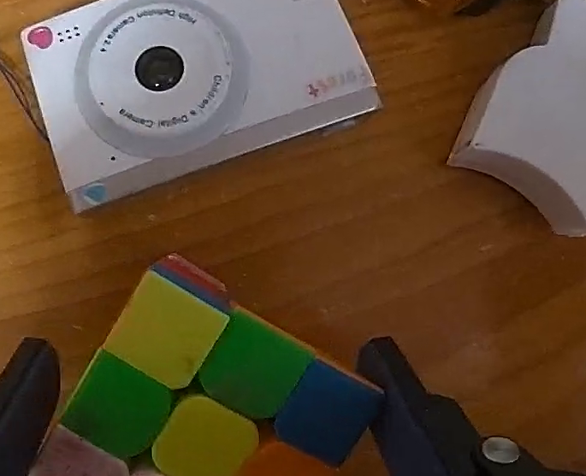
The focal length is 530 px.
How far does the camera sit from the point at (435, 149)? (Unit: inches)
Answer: 6.5 inches
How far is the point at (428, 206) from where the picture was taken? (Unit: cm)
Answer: 16.3 centimetres
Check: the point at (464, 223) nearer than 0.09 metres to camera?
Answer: nope
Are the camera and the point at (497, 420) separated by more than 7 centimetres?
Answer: yep
